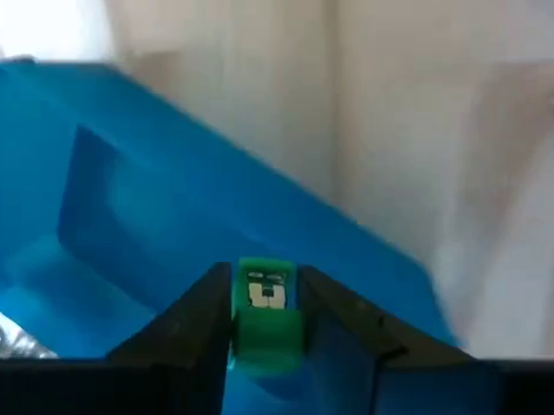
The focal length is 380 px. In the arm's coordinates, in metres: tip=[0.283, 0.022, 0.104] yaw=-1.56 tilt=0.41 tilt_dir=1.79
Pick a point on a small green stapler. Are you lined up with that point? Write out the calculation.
Small green stapler: pixel (264, 309)
Spot straight below the gripper: (265, 279)
Offset right in the picture ≈ 0.005 m
Offset up in the picture ≈ 0.003 m
Picture right, in the arm's axes = (cos(yaw), sin(yaw)) = (cos(-1.56), sin(-1.56)) = (0.011, -1.000)
Picture up, in the arm's axes = (-sin(yaw), cos(yaw)) = (1.000, 0.011)
Move = offset right × picture right + offset up × picture up = 0.005 × (0.011, -1.000) + 0.003 × (1.000, 0.011) = (0.003, -0.005) m
Target = tip + move = (0.283, 0.022) + (0.003, -0.005) = (0.286, 0.017) m
Distance to move = √(0.003² + (-0.005)²) = 0.006 m
Lined up (within 0.02 m)? 0.006 < 0.02, so yes
